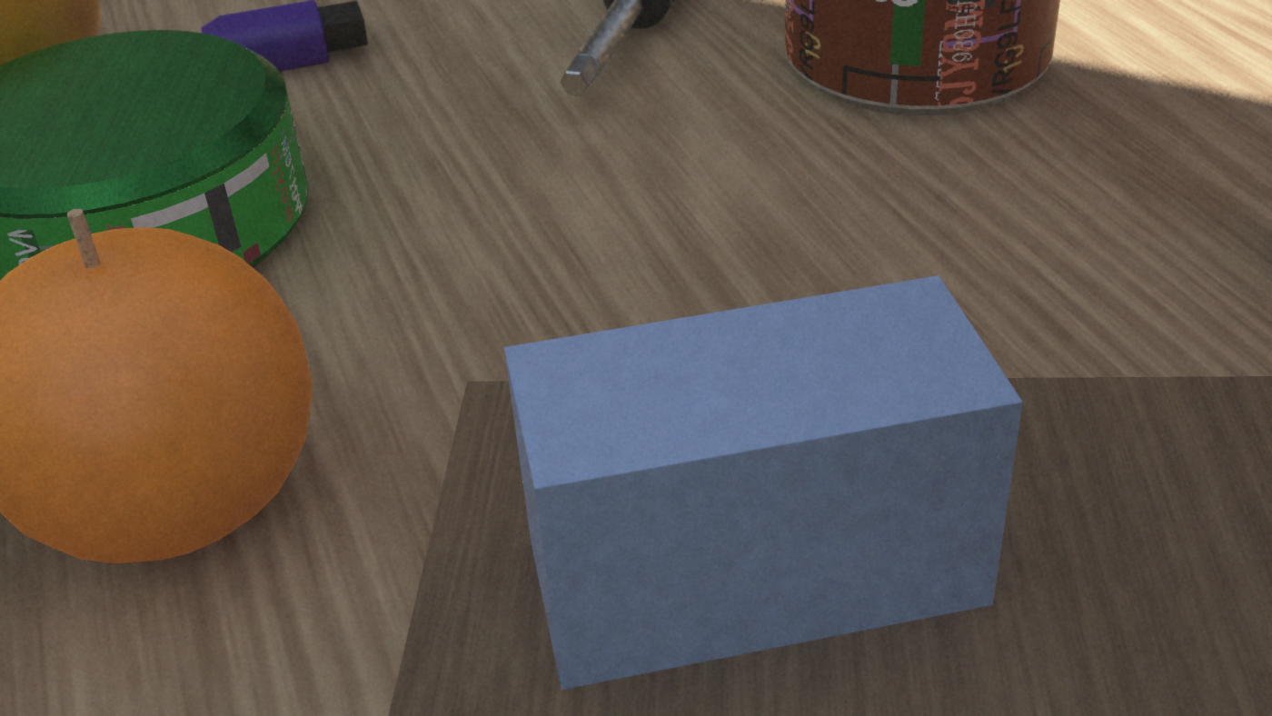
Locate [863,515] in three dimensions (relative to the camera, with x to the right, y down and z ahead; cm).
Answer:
(3.6, 2.5, 22.2)

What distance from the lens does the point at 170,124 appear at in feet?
1.05

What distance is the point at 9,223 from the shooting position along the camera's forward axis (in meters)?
0.30

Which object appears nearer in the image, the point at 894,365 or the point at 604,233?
the point at 894,365

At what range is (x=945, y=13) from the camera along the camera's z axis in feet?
1.17

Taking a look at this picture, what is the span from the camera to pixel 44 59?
0.35 meters

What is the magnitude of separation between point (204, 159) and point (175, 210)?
1.3 cm

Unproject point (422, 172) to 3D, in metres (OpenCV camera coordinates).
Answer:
(-0.055, -0.048, 0.368)

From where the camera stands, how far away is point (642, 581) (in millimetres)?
221

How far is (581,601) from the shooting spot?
0.725ft

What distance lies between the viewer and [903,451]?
0.707ft

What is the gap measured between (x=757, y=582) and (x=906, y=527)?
2.5 centimetres

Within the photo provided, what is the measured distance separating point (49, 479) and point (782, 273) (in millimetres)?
164

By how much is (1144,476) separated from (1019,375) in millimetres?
36

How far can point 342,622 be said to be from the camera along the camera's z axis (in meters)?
0.25

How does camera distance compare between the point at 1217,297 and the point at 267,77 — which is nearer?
the point at 1217,297

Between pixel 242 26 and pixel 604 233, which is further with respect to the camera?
pixel 242 26
